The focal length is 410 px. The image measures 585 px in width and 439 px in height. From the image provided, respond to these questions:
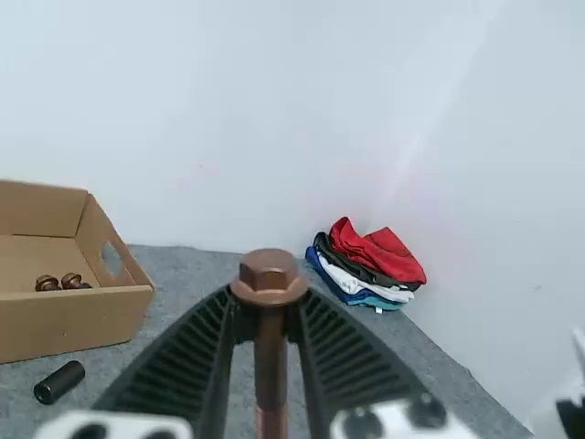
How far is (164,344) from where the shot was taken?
0.312 feet

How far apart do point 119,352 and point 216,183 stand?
0.913 ft

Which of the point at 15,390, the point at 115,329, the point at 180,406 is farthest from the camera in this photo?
the point at 115,329

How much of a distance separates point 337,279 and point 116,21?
49.0 centimetres

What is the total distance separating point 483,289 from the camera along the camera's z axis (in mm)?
678

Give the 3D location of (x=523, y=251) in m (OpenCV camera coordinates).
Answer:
(0.356, 0.048, 0.637)

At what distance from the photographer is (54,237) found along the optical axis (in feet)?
1.614

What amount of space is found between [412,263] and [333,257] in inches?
6.03

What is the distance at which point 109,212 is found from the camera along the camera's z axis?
20.90 inches

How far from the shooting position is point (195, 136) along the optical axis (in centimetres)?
54.3

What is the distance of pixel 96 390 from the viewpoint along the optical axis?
0.343 meters

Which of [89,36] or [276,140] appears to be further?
[276,140]

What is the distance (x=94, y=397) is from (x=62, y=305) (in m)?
0.079

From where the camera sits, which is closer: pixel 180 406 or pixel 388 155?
pixel 180 406

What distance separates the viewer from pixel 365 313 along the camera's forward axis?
70.7 cm

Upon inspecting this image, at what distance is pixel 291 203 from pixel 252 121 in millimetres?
174

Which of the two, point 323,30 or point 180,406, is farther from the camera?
point 323,30

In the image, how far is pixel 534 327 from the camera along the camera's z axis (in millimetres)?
616

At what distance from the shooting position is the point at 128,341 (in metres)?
0.406

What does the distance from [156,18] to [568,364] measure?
69.1 cm

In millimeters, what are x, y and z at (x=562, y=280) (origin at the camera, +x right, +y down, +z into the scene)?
(389, 87, 593)

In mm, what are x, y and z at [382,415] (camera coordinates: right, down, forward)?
(16, 35, 73)

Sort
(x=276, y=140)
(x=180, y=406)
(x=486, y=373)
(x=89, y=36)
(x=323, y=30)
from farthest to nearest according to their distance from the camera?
(x=486, y=373), (x=276, y=140), (x=323, y=30), (x=89, y=36), (x=180, y=406)
